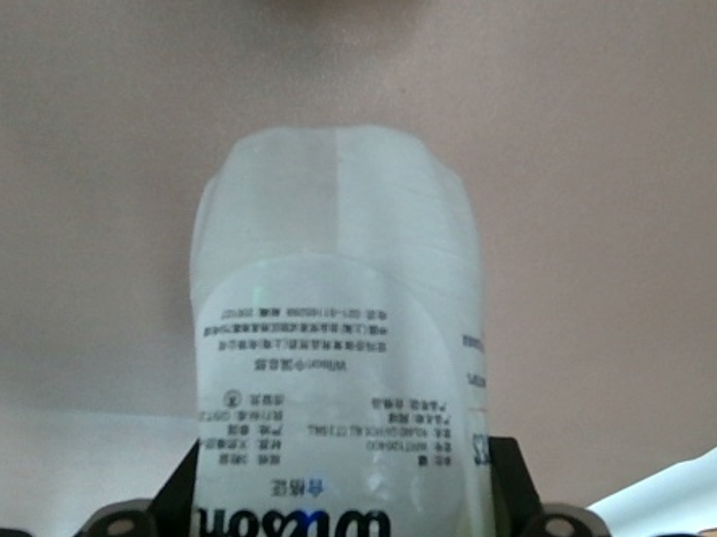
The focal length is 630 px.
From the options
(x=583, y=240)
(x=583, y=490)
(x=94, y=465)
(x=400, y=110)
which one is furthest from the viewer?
(x=583, y=490)

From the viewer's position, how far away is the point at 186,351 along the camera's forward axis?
41.2cm

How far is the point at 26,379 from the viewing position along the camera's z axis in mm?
446

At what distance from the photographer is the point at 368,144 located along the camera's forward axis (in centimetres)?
14.5

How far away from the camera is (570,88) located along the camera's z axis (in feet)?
0.75

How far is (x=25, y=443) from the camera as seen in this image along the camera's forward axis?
22.09 inches

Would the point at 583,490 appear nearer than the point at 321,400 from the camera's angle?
No

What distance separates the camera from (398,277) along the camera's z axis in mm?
132

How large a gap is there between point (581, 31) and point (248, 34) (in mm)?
113

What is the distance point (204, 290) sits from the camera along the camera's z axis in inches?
5.43

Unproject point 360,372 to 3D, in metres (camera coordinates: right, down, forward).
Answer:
(0.000, 0.020, 0.123)

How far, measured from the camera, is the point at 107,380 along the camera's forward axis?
17.73 inches

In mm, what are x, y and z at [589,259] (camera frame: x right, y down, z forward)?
(122, -5, 324)

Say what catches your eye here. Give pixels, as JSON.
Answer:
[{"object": "clear plastic ball can", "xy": [334, 371]}]

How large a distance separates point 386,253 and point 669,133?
0.17 metres

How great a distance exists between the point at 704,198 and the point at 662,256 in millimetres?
48

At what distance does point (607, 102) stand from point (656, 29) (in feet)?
0.11

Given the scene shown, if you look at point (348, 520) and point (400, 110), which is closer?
point (348, 520)
